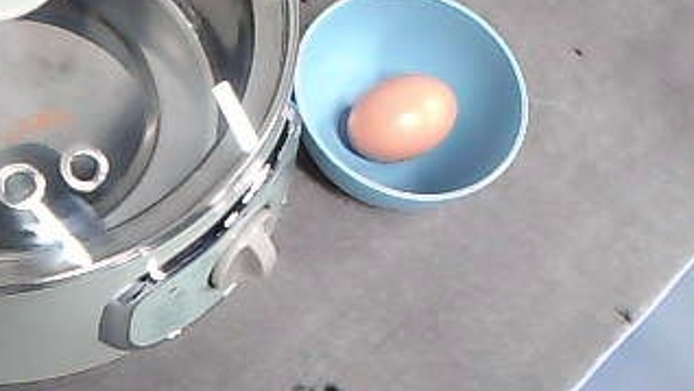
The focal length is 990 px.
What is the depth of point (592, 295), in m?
0.516
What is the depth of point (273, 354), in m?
0.477
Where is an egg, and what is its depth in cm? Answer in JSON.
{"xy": [400, 116], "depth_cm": 49.5}
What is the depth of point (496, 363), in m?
0.493
